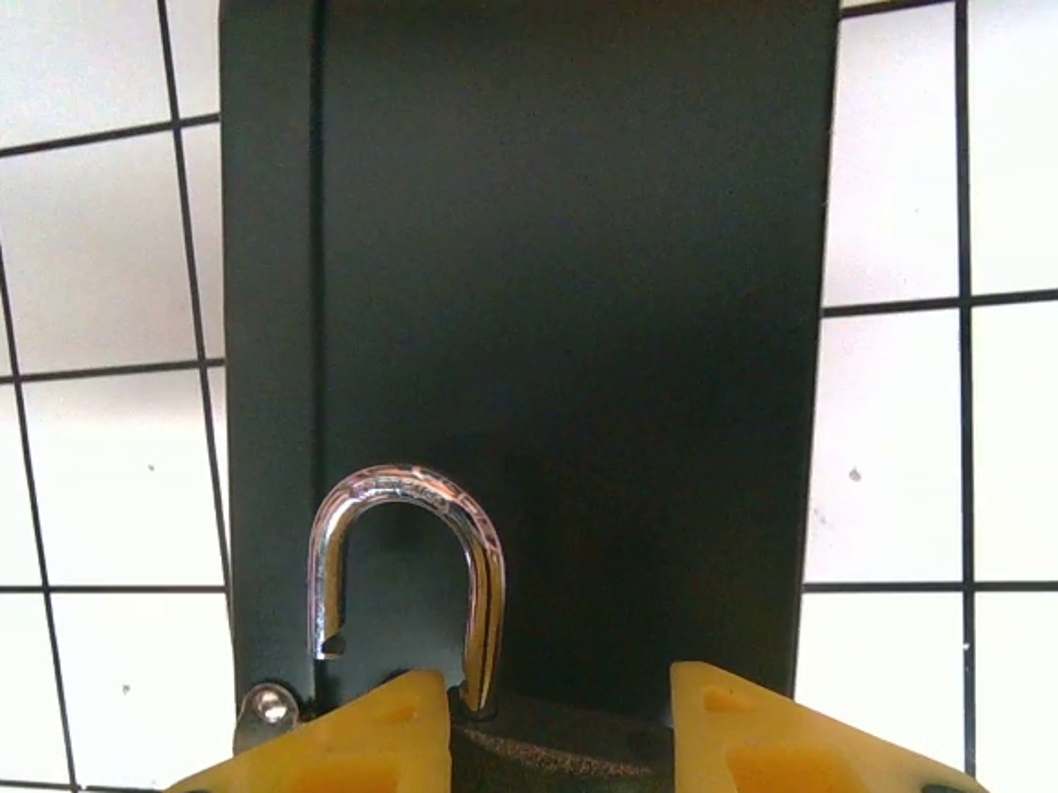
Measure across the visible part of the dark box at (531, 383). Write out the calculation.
Real span ≈ 8.4 cm
Edges: (227, 383), (811, 383)
Span in pixels = 811 − 227 = 584 px
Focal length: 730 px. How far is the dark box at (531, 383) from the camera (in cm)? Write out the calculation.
Depth = focal length × real span ÷ span in pixels = 730 × 8.4 ÷ 584 = 10.5 cm
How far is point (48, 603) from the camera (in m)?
0.343
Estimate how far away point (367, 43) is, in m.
0.100
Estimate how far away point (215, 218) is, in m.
0.302
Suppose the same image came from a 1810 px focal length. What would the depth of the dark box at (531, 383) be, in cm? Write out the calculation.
Depth = focal length × real span ÷ span in pixels = 1810 × 8.4 ÷ 584 = 26.0 cm
